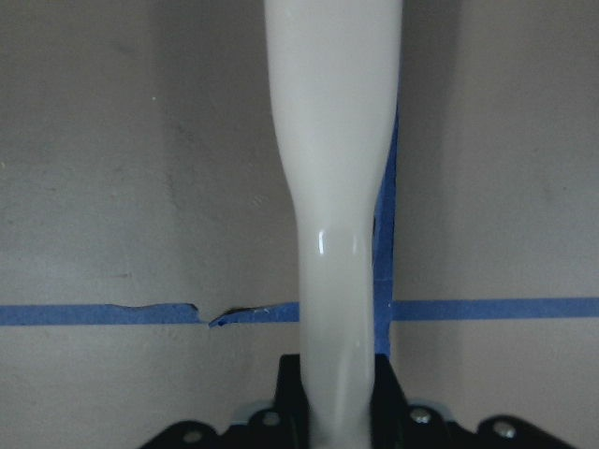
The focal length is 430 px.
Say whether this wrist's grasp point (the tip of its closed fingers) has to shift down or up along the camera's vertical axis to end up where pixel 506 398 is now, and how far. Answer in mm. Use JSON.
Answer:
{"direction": "down", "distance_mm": 27}

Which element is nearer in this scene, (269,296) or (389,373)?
(389,373)

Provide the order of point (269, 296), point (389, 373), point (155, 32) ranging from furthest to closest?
point (269, 296)
point (155, 32)
point (389, 373)

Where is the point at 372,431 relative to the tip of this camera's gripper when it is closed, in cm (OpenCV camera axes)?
(1.0, 0.5, -2.7)

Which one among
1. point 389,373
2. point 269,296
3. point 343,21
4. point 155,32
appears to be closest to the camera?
point 343,21

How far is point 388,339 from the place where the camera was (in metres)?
0.202

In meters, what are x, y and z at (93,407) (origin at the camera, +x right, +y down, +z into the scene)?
(-0.102, 0.089, 0.207)

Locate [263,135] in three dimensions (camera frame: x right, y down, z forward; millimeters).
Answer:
(-18, -36, 182)

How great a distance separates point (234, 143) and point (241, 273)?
0.058 meters

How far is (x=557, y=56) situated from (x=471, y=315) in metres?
0.117

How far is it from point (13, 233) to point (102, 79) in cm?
7.8

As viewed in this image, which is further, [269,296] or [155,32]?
[269,296]

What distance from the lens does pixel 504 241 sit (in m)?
0.194

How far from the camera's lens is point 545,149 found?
7.30 inches

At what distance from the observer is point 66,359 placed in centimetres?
20.2

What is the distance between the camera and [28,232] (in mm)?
189

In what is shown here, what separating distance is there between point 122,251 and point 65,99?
2.65 inches

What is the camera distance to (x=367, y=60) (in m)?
0.121

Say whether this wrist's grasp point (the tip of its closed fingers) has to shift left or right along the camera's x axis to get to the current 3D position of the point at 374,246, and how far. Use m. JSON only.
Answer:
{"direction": "right", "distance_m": 0.020}

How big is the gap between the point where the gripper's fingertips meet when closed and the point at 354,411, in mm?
32

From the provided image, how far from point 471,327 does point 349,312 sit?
0.333 ft

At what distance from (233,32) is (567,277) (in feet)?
0.598

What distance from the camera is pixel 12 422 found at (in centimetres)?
20.8

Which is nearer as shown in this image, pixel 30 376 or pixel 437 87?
pixel 437 87

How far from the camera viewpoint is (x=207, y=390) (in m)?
0.206

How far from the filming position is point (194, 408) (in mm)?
208

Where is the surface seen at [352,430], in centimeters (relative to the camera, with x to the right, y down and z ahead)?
(1.4, 6.2, 12.8)
